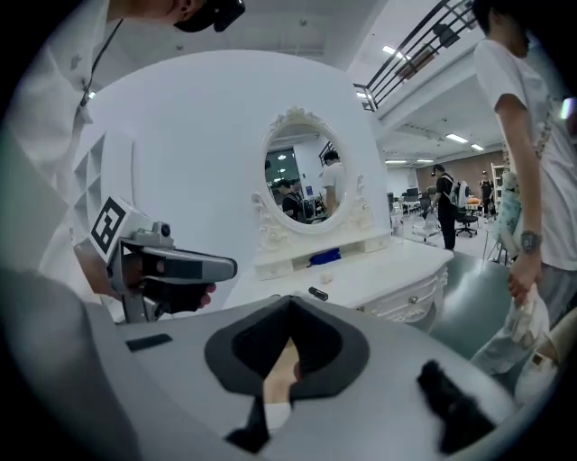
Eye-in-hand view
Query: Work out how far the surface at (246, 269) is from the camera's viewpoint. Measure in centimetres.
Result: 73.7 centimetres from the camera.
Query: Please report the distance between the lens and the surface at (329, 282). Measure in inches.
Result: Close to 19.1 inches.
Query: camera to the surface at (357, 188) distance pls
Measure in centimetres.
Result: Depth: 71.0 centimetres.
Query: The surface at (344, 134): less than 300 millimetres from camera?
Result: No
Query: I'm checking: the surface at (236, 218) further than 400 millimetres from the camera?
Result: Yes
